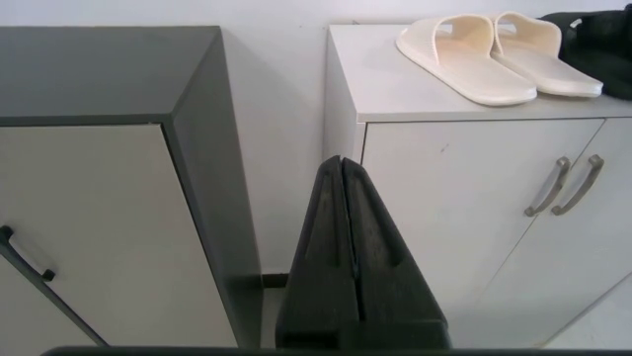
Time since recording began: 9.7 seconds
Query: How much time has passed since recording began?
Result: 9.7 seconds have passed since recording began.
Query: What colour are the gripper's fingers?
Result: The gripper's fingers are black.
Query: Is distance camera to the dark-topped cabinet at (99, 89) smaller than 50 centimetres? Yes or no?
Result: yes
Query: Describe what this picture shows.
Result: A black gripper points towards the gap between a dark grey cabinet with a pale door and a white cabinet that has a pair of cream slides and something black on top.
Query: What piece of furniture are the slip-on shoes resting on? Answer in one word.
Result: Cabinet
